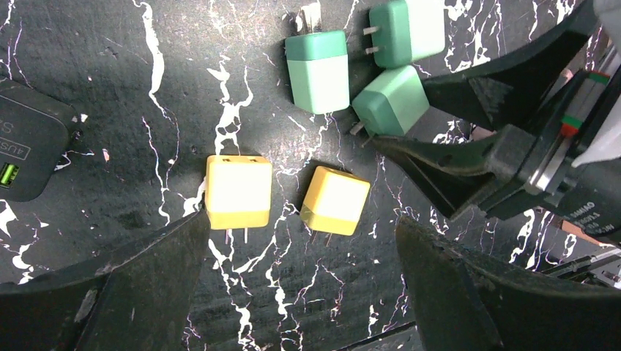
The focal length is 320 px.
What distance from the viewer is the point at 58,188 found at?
18.7 centimetres

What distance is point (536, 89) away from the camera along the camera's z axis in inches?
6.97

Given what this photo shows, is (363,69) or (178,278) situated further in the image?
(363,69)

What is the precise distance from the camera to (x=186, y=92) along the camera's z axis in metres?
0.20

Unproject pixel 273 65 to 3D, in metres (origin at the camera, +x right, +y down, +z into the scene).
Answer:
(-0.021, -0.075, 0.210)

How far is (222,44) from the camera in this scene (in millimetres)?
195

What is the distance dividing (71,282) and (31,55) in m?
0.16

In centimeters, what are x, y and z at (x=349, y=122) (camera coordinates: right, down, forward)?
(3.5, -4.4, 24.6)

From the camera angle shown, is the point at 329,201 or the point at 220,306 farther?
the point at 220,306

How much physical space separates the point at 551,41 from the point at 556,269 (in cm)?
42.5

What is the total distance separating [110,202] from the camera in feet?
0.66

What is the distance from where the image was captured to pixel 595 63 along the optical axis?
33.1 centimetres

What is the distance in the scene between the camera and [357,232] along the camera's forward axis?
0.933 ft

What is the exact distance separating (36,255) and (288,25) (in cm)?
21.5

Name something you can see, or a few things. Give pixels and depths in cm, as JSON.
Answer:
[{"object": "black socket block", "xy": [30, 138], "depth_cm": 14.8}]

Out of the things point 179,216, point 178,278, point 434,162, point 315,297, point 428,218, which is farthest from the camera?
point 428,218

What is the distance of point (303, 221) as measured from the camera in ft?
0.85

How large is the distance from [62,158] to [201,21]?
114 mm
